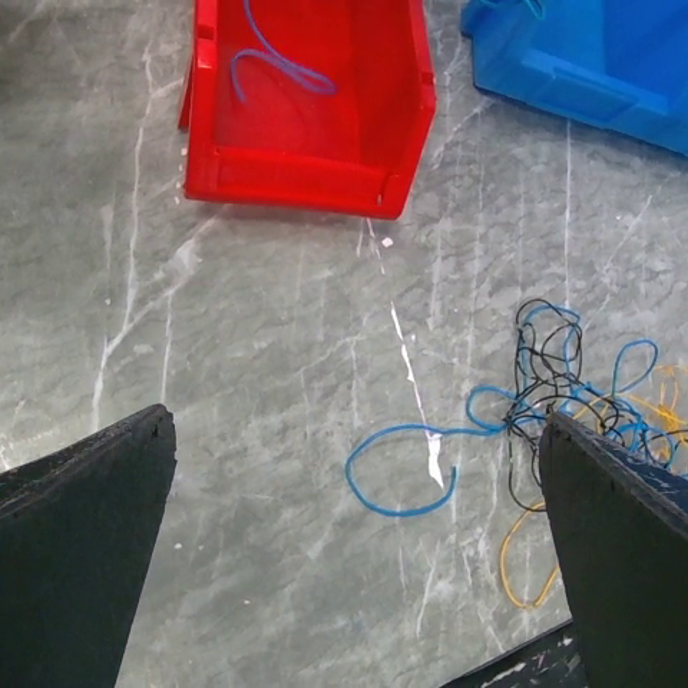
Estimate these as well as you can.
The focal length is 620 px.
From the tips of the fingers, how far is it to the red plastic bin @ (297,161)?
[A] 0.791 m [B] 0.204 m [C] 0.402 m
[B] 0.204 m
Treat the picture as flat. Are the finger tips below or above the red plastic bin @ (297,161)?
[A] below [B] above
[A] below
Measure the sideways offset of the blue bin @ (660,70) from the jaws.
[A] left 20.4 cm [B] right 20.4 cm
[B] right 20.4 cm
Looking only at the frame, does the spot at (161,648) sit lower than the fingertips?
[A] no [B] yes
[B] yes
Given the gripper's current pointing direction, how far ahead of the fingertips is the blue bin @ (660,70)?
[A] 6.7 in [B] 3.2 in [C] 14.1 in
[C] 14.1 in
